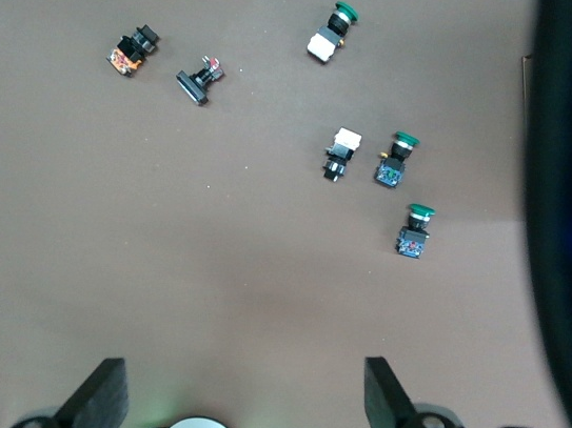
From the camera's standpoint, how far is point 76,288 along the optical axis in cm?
67.7

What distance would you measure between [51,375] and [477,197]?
78.6 cm

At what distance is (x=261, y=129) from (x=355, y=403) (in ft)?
1.599

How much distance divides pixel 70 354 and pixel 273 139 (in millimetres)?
518

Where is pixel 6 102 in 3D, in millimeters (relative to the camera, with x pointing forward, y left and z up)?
(632, 445, 178)

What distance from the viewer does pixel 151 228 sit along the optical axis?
2.159ft

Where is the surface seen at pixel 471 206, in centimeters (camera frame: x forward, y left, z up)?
(64.0, -28.7, 1.1)

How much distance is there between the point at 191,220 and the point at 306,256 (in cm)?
19.4

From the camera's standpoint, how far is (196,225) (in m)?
0.655

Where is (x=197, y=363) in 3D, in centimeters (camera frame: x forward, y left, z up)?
(69.3, 15.3, -25.9)

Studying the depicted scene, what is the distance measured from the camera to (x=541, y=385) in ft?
2.236

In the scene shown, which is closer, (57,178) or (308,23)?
(308,23)

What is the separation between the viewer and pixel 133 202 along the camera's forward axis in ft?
2.138

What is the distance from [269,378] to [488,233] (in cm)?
43.0

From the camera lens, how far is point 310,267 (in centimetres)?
66.1

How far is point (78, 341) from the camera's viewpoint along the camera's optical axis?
69.2 cm

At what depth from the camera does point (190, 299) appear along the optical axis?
67.5 cm

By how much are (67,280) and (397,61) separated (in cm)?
63.7

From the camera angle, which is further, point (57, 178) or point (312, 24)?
point (57, 178)

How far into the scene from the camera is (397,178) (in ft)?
2.004
